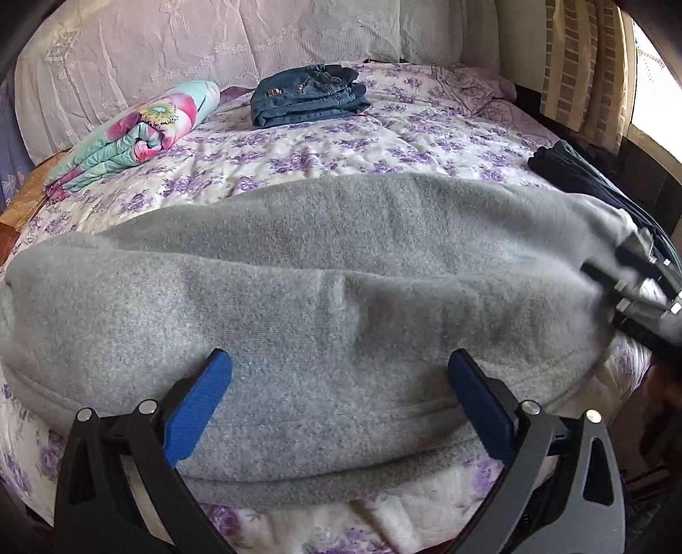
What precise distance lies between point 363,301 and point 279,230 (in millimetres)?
71

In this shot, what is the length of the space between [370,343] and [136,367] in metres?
0.11

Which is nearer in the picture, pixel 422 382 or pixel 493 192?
pixel 422 382

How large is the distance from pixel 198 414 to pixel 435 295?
0.372 ft

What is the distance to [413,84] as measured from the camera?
0.61m

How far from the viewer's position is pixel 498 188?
16.0cm

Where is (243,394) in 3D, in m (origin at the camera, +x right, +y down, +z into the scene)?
(-0.040, 0.048, 0.098)

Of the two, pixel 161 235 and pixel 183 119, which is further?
pixel 183 119

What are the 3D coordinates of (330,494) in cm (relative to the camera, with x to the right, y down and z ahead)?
(-0.3, 8.5, 7.8)

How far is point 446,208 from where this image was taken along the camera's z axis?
163 millimetres

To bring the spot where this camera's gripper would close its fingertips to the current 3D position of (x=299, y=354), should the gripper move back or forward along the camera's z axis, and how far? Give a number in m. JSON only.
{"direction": "back", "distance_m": 0.020}

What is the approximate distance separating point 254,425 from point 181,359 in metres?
0.04

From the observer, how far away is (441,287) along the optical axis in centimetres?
12.5

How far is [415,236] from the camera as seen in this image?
0.15 metres

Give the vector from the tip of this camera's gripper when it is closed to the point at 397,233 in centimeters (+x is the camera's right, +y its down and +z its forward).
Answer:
(3.6, -6.3, 2.6)

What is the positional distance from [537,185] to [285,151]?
1.216 ft

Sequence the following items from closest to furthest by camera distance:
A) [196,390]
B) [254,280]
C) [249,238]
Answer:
[196,390] → [254,280] → [249,238]

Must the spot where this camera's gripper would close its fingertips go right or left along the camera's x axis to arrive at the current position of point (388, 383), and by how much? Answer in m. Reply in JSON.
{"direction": "right", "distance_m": 0.022}

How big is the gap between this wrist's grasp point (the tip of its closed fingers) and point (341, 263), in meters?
0.05

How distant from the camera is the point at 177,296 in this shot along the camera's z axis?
0.367 ft

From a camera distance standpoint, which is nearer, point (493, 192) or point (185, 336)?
point (185, 336)

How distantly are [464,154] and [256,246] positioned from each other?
0.36m

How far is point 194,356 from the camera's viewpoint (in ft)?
0.34

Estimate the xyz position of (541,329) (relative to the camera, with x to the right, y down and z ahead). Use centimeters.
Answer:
(10.4, 2.5, 10.4)

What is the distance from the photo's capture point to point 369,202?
0.17m

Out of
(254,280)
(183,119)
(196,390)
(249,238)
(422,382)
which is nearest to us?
(196,390)

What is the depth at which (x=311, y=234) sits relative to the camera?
0.512ft
